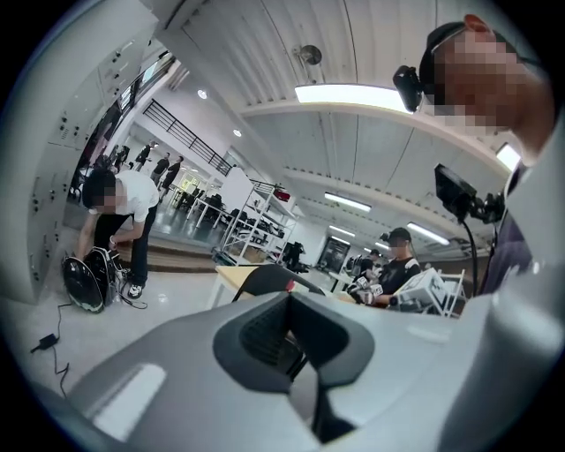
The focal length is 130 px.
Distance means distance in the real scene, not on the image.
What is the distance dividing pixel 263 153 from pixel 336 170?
1709 mm

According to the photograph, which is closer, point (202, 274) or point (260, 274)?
point (260, 274)

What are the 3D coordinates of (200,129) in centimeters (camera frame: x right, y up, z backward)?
(-442.8, 502.1, -529.5)

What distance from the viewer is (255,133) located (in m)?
2.391

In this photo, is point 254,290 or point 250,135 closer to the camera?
point 254,290

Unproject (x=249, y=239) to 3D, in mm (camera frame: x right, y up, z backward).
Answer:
(-770, -286, -2708)

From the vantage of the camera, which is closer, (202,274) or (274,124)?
(202,274)

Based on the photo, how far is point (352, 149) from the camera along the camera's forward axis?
1909 millimetres

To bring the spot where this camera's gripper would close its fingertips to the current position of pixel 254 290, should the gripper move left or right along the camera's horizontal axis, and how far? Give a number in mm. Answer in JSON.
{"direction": "left", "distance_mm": 162}

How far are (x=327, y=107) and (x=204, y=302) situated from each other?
2.705m

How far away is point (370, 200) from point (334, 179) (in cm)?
105.0

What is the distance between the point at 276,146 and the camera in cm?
275.9

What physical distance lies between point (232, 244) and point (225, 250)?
281 mm

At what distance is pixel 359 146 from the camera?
176.3 centimetres

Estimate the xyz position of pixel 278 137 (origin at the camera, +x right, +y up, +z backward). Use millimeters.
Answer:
(-159, 1801, -2404)

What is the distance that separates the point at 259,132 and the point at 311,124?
1250mm

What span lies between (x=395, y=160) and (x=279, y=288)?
240.1 cm

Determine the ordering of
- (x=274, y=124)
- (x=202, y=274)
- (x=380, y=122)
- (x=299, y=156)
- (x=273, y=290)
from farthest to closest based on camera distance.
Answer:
1. (x=299, y=156)
2. (x=274, y=124)
3. (x=202, y=274)
4. (x=380, y=122)
5. (x=273, y=290)

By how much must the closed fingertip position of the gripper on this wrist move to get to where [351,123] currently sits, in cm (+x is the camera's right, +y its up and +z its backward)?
(88.6, 146.4, -133.6)

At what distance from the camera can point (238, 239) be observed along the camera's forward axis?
9.230ft

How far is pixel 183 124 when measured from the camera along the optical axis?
444.7 cm

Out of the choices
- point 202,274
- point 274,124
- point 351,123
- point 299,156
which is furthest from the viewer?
point 299,156

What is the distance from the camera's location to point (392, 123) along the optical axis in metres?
1.116

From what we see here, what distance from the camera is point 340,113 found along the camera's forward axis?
4.545 feet

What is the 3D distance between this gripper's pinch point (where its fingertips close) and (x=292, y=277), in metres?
0.518

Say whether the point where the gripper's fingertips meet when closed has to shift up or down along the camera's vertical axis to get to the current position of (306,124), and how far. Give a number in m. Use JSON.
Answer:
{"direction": "up", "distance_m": 1.691}

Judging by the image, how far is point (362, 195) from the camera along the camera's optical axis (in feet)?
9.119
